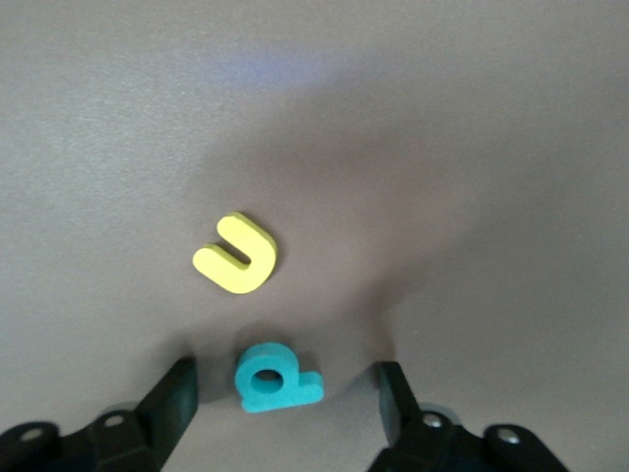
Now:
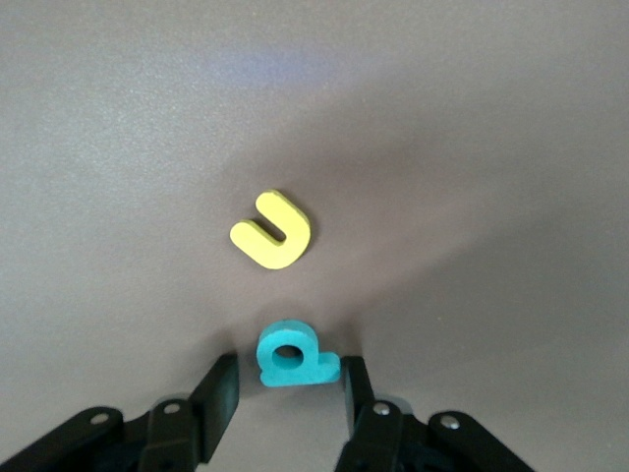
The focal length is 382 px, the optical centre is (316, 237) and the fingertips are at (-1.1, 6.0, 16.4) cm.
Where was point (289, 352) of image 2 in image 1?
[268, 376]
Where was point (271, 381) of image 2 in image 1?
[252, 407]
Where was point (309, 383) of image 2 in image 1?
[291, 406]
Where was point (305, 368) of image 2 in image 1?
[286, 390]
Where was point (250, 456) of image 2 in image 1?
out of view
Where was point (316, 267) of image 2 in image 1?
[287, 287]
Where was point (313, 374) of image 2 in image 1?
[294, 396]
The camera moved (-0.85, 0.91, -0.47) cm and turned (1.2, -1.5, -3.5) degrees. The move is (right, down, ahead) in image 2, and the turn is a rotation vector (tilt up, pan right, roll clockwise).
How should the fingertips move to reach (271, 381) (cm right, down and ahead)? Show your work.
Same point in image 1: (252, 407)
Lens distortion: small
Without the rotation = (252, 407) rotated by (-1.2, 1.5, 3.5) degrees = (251, 412)
Parallax in y = 412 − 381 = 31 px
Pixels from centre = 412 − 237 = 175 px
Depth = (focal length × move down − pixels from centre × move ahead) / parallax = (382 × 0.91 − 175 × (-0.47)) / 31 = (347.62 − (-82.25)) / 31 = 429.87 / 31 = 13.9 cm
Right of the camera = (x − centre x) × depth / focal length = (271 − 316) × 13.9 / 382 = -1.6 cm
Down from the camera = (y − centre y) × depth / focal length = (381 − 237) × 13.9 / 382 = 5.2 cm
From the fingertips = (right, down, depth) − fingertips = (-1.6, 5.2, 13.9) − (-1.1, 6.0, 16.4) = (-0.5, -0.8, -2.5) cm
Between the fingers? maybe
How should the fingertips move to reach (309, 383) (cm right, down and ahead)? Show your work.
Same point in image 1: (291, 406)
Lens distortion: small
Without the rotation = (291, 406) rotated by (-1.2, 1.5, 3.5) degrees = (290, 414)
Parallax in y = 414 − 383 = 31 px
Pixels from centre = 414 − 237 = 177 px
Depth = (focal length × move down − pixels from centre × move ahead) / parallax = (382 × 0.91 − 177 × (-0.47)) / 31 = (347.62 − (-83.19)) / 31 = 430.81 / 31 = 13.9 cm
Right of the camera = (x − centre x) × depth / focal length = (309 − 316) × 13.9 / 382 = -0.3 cm
Down from the camera = (y − centre y) × depth / focal length = (383 − 237) × 13.9 / 382 = 5.3 cm
From the fingertips = (right, down, depth) − fingertips = (-0.3, 5.3, 13.9) − (-1.1, 6.0, 16.4) = (0.8, -0.7, -2.5) cm
Between the fingers? yes
